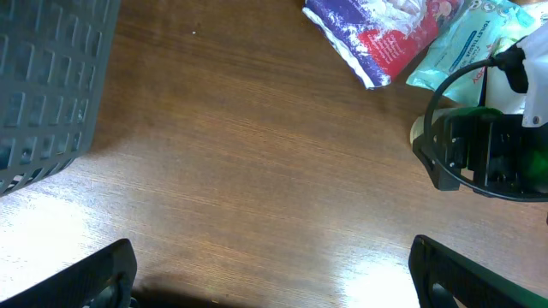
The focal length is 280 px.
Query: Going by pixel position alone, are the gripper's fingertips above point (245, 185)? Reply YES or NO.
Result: NO.
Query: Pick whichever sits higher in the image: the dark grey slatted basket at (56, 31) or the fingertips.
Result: The dark grey slatted basket at (56, 31).
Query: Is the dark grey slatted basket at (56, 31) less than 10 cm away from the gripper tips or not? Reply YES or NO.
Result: NO.
